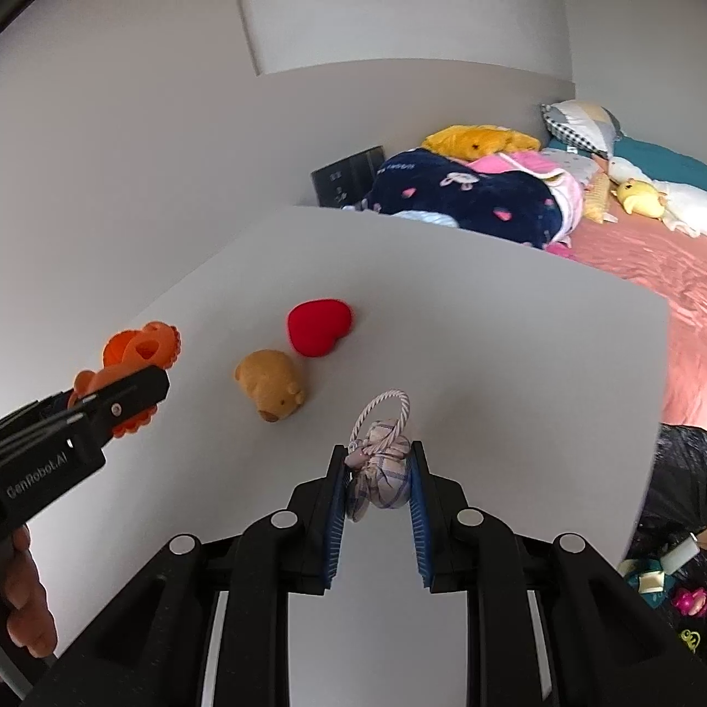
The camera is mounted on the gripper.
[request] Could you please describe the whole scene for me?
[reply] Two black grippers are working over a pale table, one holding a small checked cloth bundle with a cord loop and the other holding an orange object. A red item and a tan toy-like item lie on the table. Behind it is a bed with pink bedding, pillows, soft toys and a dark blue patterned fabric.
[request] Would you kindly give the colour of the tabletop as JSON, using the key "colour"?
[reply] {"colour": "white"}
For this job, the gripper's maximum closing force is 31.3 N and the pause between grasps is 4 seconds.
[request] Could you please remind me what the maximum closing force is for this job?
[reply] The maximum closing force is 31.3 N.
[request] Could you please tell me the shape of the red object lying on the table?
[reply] A heart shape
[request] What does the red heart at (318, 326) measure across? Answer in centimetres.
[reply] 4.6
